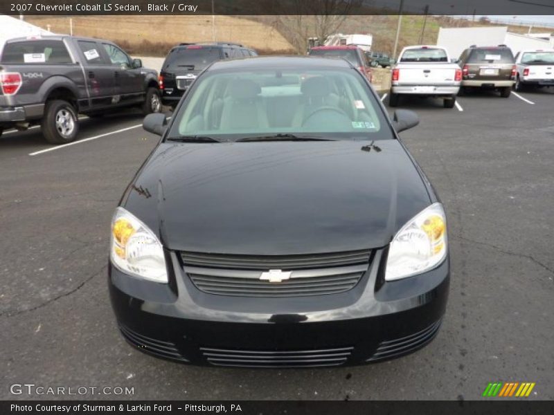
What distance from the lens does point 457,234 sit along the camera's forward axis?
12.6 ft

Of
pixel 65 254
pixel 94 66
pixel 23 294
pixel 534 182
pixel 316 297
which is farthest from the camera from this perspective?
pixel 94 66

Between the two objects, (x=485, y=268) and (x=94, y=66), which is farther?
(x=94, y=66)

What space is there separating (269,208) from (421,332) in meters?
0.90

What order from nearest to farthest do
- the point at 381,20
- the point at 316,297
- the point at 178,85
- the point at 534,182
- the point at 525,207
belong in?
the point at 316,297 < the point at 525,207 < the point at 534,182 < the point at 178,85 < the point at 381,20

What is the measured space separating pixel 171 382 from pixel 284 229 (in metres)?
1.01

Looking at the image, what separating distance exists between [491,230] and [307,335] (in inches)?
111

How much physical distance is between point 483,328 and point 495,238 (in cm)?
144

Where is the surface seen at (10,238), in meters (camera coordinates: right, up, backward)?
(-2.39, -0.28, -3.87)

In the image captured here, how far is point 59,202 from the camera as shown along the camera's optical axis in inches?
189

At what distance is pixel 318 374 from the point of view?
2207 millimetres

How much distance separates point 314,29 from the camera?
86.6 ft

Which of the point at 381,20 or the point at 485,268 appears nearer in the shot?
the point at 485,268

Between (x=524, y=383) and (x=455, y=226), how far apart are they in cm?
203

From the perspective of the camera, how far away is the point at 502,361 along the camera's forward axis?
229 centimetres

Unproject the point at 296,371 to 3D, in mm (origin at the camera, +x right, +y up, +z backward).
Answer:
(102, -854, -2236)

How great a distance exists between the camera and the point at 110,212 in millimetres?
4438

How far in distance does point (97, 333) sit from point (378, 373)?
163 cm

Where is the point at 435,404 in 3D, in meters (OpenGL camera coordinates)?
(0.75, -0.94, -2.04)

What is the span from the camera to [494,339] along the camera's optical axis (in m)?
2.46

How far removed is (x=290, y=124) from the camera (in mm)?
3117

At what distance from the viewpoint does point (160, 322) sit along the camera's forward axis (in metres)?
1.87

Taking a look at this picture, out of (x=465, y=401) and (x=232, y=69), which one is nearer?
(x=465, y=401)
